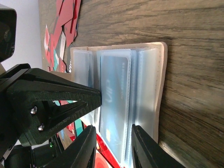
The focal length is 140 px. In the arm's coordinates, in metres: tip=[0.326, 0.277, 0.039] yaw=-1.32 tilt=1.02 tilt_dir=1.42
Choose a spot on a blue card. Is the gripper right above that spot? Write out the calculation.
Blue card: at (112, 94)
Where the gripper would land: (129, 128)
Error right in the image ≈ -0.023 m
Error up in the image ≈ 0.021 m
Image right, in the arm's axes = (cos(yaw), sin(yaw)) = (cos(-1.32), sin(-1.32)) = (0.248, -0.969)
Image up, in the arm's axes = (-sin(yaw), cos(yaw)) = (0.969, 0.248)
Move = error right × image right + error up × image up = -0.023 × (0.248, -0.969) + 0.021 × (0.969, 0.248) = (0.015, 0.027) m
New position = tip + move = (0.326, 0.277) + (0.015, 0.027) = (0.341, 0.304) m
Distance to move = √(0.015² + 0.027²) = 0.031 m
Lined up (within 0.02 m)? 0.031 ≥ 0.02, so no
